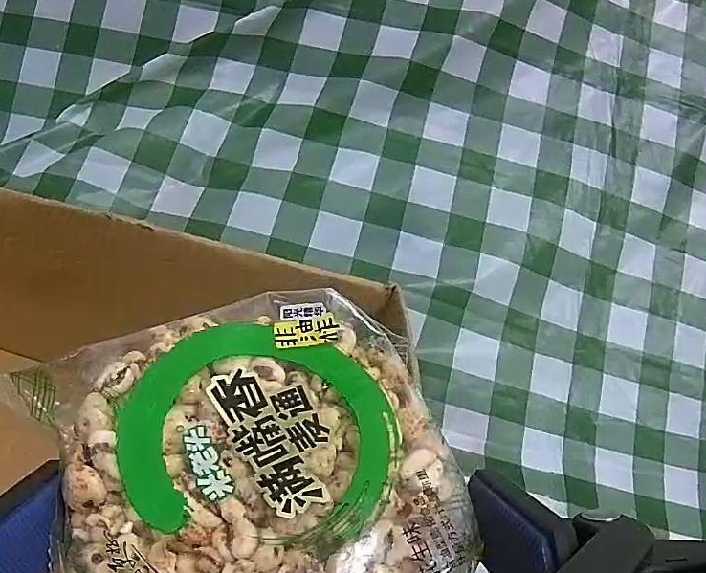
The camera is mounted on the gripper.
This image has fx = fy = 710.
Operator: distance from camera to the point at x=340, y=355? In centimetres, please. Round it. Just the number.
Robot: 14
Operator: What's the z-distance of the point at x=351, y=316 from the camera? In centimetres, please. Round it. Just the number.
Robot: 15
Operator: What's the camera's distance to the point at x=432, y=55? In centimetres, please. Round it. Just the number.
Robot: 55
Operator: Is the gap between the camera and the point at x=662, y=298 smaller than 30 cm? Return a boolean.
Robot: false
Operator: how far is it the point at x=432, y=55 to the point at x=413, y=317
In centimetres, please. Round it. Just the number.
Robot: 21
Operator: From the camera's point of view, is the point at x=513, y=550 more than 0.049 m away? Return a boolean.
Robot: true
